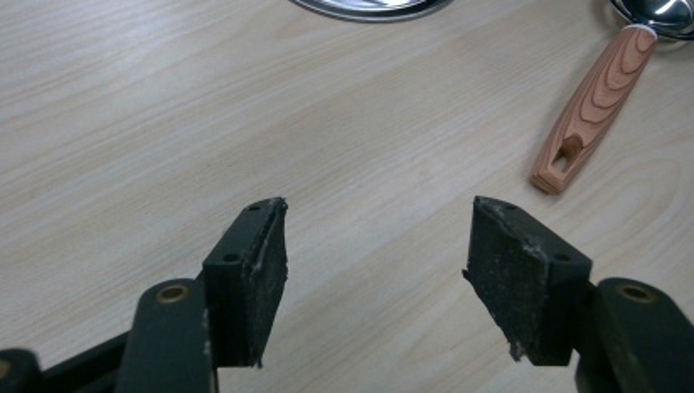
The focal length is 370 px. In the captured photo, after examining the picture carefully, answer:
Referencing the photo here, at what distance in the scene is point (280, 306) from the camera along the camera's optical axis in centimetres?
14.9

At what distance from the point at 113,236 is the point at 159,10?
0.139 meters

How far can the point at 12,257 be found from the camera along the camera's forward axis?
149 mm

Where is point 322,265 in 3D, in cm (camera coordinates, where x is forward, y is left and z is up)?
(15.8, 1.0, -3.0)

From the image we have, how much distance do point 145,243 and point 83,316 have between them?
0.113 feet

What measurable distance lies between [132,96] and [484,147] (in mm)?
185

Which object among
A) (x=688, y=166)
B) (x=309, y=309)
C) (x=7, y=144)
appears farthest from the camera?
(x=688, y=166)

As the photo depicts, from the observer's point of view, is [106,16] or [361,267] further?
[106,16]

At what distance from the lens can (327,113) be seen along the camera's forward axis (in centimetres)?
19.3

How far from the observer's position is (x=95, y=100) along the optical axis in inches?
7.26

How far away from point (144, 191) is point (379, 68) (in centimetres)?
13.9

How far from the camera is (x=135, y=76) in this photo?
0.631ft

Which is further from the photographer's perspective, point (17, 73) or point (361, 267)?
point (17, 73)

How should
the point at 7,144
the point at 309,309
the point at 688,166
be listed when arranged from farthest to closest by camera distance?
the point at 688,166 → the point at 7,144 → the point at 309,309

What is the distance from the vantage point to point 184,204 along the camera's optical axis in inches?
6.48

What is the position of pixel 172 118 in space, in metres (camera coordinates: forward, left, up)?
(0.183, 0.087, 0.039)

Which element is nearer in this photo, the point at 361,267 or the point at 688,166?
the point at 361,267

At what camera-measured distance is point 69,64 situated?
0.193 metres

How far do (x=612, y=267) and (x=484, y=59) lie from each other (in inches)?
5.24

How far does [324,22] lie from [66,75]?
142mm

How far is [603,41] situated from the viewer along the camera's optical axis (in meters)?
0.237

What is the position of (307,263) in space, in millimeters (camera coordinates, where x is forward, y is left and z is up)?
(158, 17, -29)

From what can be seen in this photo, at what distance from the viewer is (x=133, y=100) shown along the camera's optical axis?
18.6 centimetres
